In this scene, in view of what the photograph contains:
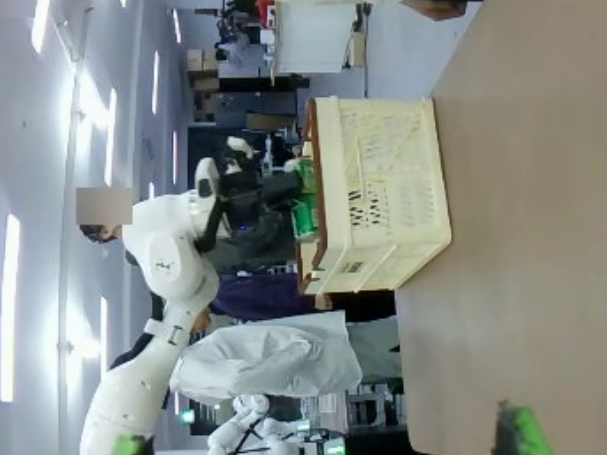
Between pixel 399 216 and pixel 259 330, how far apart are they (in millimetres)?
1241

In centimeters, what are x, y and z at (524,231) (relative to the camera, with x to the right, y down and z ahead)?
(25.1, 0.3, 70.0)

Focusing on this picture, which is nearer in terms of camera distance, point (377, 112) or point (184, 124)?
point (377, 112)

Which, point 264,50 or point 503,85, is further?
point 264,50

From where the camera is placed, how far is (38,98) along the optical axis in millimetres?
3920

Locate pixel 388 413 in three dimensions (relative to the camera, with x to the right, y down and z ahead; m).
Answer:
(0.475, 1.046, 3.493)

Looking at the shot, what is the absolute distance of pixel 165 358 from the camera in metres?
1.010

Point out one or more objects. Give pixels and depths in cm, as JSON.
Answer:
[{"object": "basket", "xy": [379, 192], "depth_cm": 96.2}]

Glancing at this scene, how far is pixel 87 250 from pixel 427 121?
4325 millimetres

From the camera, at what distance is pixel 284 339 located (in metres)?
2.089

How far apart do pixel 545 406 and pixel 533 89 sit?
13.68 inches

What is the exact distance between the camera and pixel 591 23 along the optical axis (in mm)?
527

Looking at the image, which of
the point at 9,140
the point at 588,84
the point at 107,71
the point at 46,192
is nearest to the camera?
the point at 588,84

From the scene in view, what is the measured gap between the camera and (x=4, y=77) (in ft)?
11.080

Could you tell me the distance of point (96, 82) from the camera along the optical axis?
16.295 ft

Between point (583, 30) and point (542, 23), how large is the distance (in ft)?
0.280

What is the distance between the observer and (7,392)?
10.508 feet

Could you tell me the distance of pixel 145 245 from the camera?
3.263 feet
